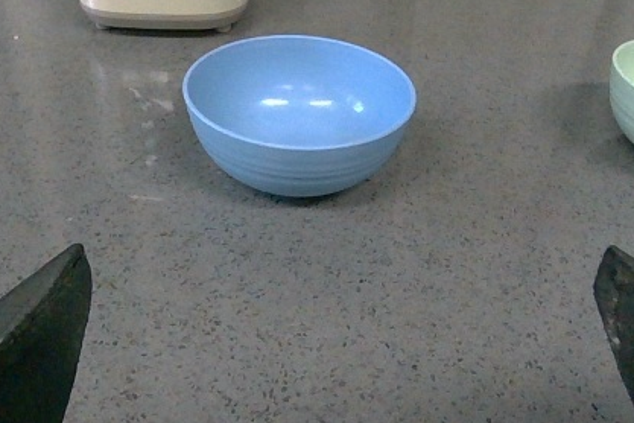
What is the projected distance from the fingertips to the blue bowl near column 300, row 114 along the approach direction?
[1] 60.0 in
[2] 11.7 in
[3] 34.8 in
[4] 20.1 in
2
